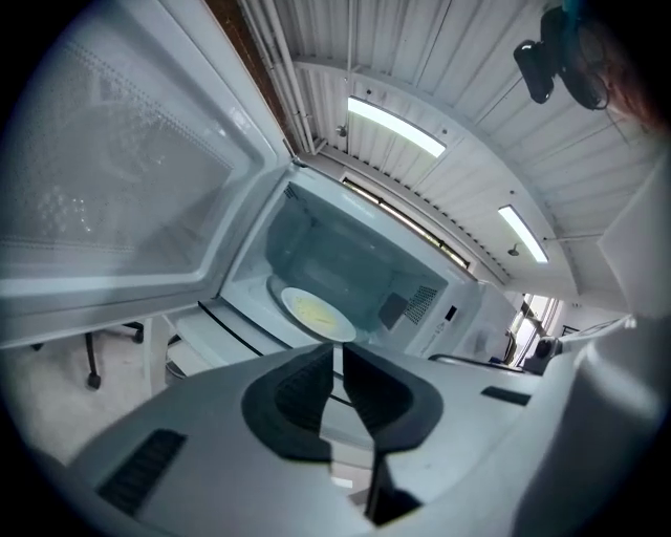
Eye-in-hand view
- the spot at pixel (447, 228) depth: 2.6 meters.
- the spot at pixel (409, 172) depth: 2.2 meters.
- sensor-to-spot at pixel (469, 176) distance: 1.5 meters.
